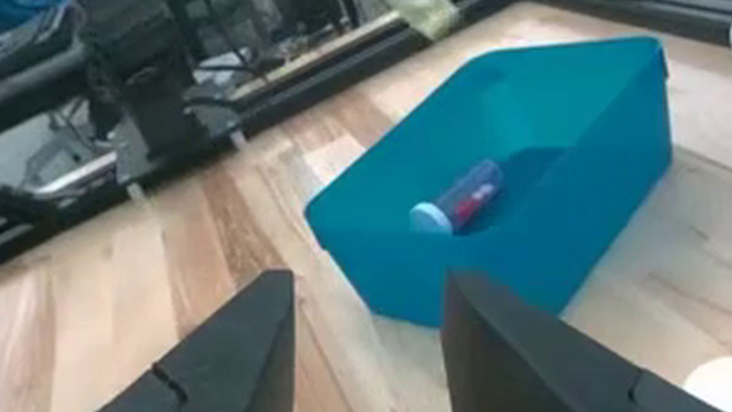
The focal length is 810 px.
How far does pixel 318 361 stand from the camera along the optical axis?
419 mm

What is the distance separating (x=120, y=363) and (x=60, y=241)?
264 mm

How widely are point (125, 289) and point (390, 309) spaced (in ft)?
0.838

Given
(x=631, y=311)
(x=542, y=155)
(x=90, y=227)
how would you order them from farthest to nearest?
1. (x=90, y=227)
2. (x=542, y=155)
3. (x=631, y=311)

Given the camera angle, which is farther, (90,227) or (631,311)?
(90,227)

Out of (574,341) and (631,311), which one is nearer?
(574,341)

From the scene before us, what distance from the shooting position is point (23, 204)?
2.456ft

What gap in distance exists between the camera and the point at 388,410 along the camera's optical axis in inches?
14.52

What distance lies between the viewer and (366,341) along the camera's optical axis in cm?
42.0

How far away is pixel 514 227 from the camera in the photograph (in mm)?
342

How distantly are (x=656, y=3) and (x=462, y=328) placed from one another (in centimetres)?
58.6

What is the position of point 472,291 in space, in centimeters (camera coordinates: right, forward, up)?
(1.3, 10.0, -1.0)

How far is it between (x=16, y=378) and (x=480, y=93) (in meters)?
0.360

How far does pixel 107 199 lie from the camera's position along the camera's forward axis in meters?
0.753

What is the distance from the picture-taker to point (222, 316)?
89 mm

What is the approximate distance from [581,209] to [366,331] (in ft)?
0.413

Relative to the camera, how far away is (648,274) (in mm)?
383

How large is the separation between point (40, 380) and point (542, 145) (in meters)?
0.355

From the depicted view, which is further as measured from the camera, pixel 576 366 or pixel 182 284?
pixel 182 284

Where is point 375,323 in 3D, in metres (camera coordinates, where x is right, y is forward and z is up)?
(0.004, 0.428, -0.061)

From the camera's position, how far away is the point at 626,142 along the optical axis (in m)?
0.403

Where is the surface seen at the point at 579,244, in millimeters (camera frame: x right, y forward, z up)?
(98, 386, -17)

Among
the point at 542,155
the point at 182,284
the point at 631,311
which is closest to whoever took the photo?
the point at 631,311
